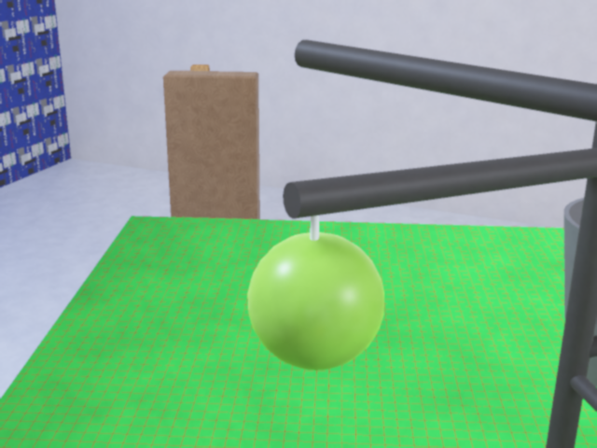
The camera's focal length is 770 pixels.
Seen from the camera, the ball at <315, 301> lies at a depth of 22.0 cm.
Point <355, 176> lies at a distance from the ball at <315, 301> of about 4.0 cm.
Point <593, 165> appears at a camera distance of 27.7 cm.
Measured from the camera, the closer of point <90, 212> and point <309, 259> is point <309, 259>.
